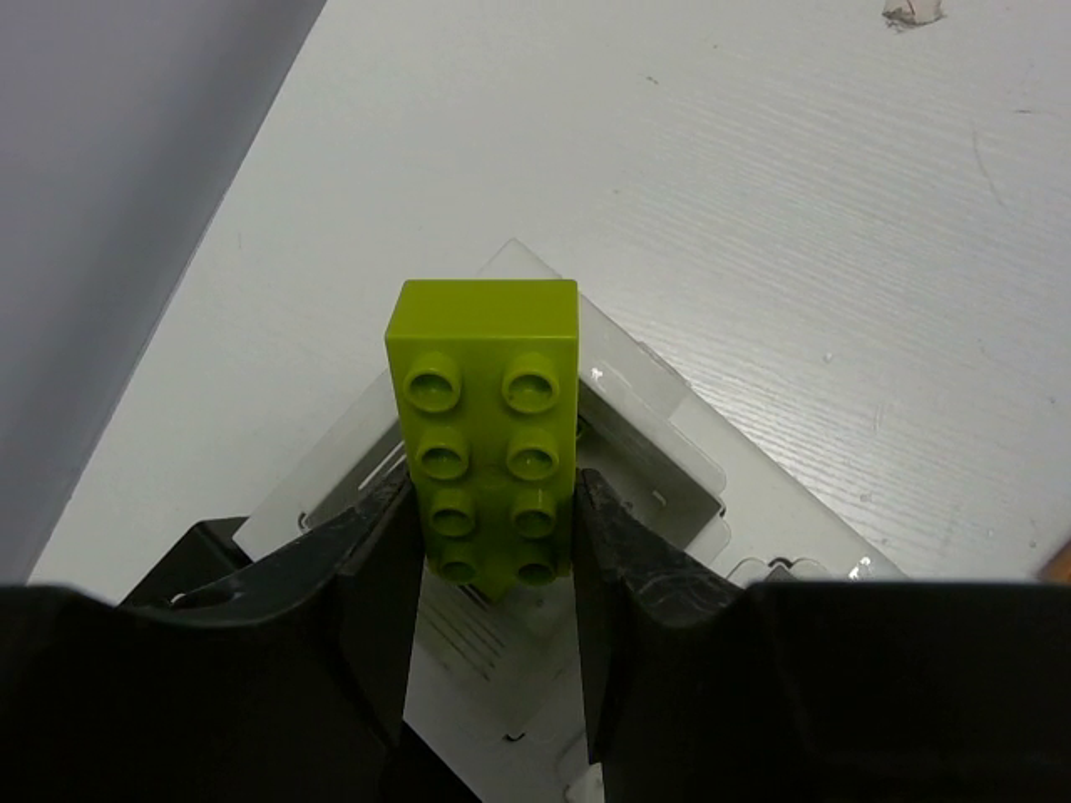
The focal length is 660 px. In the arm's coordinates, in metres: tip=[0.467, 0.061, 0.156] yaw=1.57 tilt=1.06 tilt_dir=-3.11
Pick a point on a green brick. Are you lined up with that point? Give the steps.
Green brick: pixel (481, 352)
Going straight down, the gripper lands at: (499, 481)
Offset right in the image ≈ 0.001 m
Offset up in the image ≈ 0.019 m
Image right, in the arm's axes = (cos(yaw), sin(yaw)) = (cos(1.57), sin(1.57)) = (0.001, 1.000)
Image up, in the arm's axes = (-sin(yaw), cos(yaw)) = (-1.000, 0.001)
Move = offset right × image right + offset up × image up = 0.001 × (0.001, 1.000) + 0.019 × (-1.000, 0.001) = (-0.019, 0.001) m
Target = tip + move = (0.467, 0.061) + (-0.019, 0.001) = (0.448, 0.062) m
Length of the move = √((-0.019)² + 0.001²) = 0.019 m
Lined up (within 0.02 m)? 0.019 < 0.02, so yes
